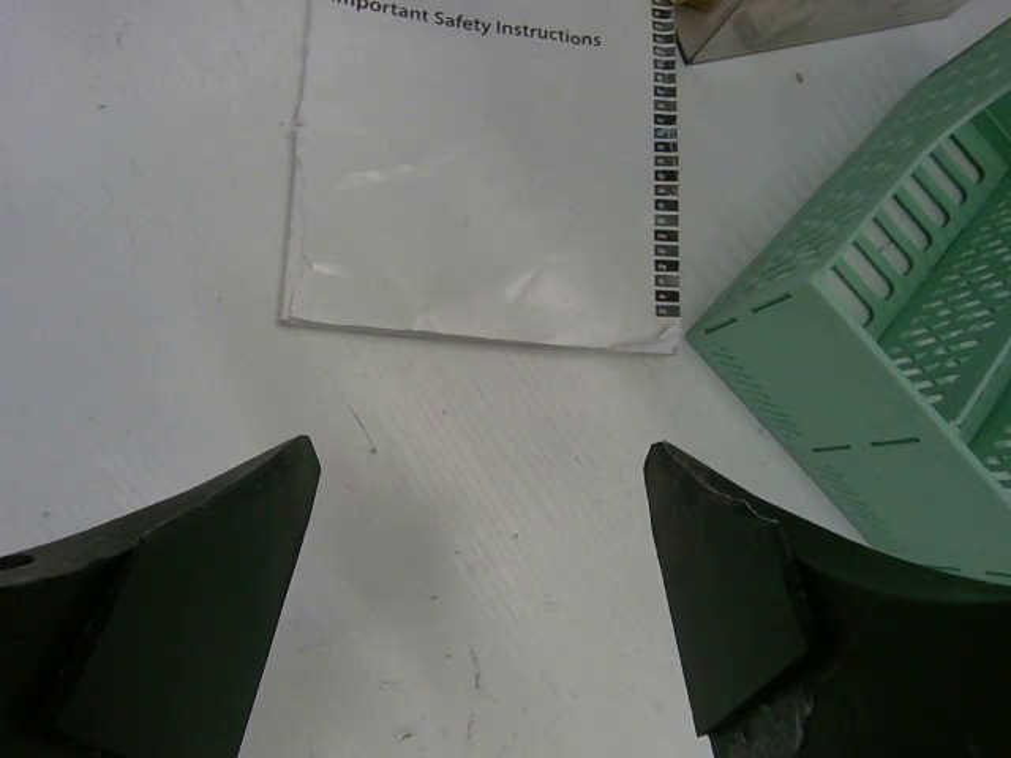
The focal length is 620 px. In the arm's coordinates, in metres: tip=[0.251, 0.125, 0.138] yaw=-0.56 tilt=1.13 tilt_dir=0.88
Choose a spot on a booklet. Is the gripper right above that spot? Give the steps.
Booklet: at (474, 174)
Where the gripper would land: (412, 488)
Error right in the image ≈ 0.021 m
Error up in the image ≈ 0.145 m
Image right, in the arm's axes = (cos(yaw), sin(yaw)) = (cos(-0.56), sin(-0.56)) = (0.847, -0.531)
Image up, in the arm's axes = (-sin(yaw), cos(yaw)) = (0.531, 0.847)
Move = error right * image right + error up * image up = 0.021 * (0.847, -0.531) + 0.145 * (0.531, 0.847) = (0.095, 0.112) m
Goal = tip + move = (0.251, 0.125) + (0.095, 0.112) = (0.346, 0.237) m
Length of the move = sqrt(0.095^2 + 0.112^2) = 0.147 m
Lined up (within 0.02 m)? 0.147 >= 0.02, so no
